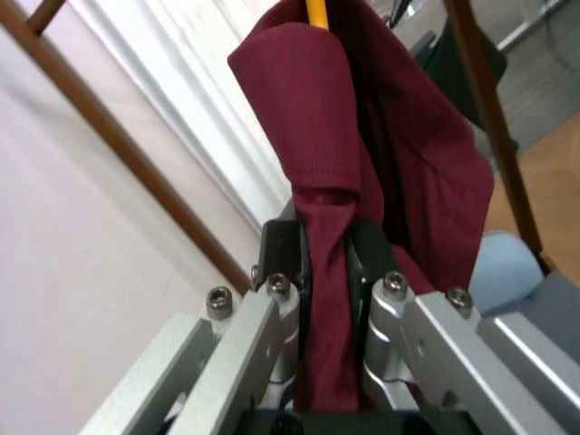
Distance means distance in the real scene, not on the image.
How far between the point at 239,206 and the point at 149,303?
50.8 cm

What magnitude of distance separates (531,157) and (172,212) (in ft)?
5.058

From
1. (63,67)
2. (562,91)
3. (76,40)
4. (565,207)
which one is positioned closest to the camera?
(63,67)

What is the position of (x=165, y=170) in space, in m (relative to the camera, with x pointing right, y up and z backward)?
(-0.396, 0.121, -0.940)

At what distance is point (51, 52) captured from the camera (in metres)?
0.573

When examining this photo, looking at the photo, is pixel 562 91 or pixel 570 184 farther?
pixel 562 91

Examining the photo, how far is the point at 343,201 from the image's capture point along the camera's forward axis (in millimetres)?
115

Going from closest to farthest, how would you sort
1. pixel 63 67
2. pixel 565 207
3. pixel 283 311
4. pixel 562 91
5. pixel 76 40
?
pixel 283 311
pixel 63 67
pixel 76 40
pixel 565 207
pixel 562 91

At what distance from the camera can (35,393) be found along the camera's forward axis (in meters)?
0.451

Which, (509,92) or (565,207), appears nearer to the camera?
(565,207)

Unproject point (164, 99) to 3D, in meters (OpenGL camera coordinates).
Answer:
(-0.429, 0.317, -1.008)

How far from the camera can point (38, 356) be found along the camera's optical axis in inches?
18.63

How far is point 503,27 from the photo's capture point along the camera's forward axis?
6.189 ft

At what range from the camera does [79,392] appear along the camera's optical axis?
1.627 ft

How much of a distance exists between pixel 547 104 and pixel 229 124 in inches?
60.27

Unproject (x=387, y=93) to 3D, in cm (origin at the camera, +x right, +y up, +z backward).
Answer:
(5.4, 5.1, -15.6)

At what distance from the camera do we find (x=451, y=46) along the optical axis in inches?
41.60

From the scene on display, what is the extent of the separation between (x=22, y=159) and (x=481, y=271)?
3.265ft

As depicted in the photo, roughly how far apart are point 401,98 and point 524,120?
1754 mm

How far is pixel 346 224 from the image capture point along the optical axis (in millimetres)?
111

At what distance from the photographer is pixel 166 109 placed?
3.353 ft

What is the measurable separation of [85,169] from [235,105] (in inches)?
18.98

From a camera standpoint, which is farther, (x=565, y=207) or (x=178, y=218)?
(x=565, y=207)
